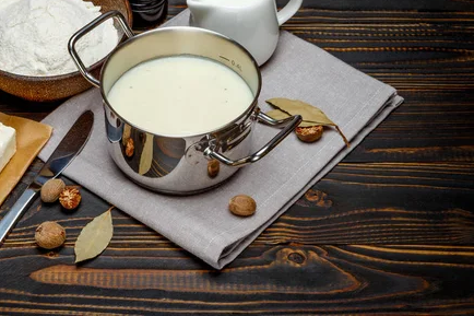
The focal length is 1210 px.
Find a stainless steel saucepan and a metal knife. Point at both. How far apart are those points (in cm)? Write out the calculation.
Stainless steel saucepan: pixel (180, 151), depth ≈ 99.6 cm
Metal knife: pixel (22, 205), depth ≈ 104.8 cm
Difference across the image ≈ 14.5 cm
Depth difference = 104.8 - 99.6 = 5.2 cm
Straight-line distance = sqrt(difference across the image^2 + depth difference^2) = sqrt(14.5^2 + 5.2^2) = 15.4 cm
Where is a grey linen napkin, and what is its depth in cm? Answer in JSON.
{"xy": [256, 178], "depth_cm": 106.4}
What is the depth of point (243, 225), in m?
1.026
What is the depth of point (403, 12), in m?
1.228
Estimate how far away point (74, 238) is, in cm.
103.8
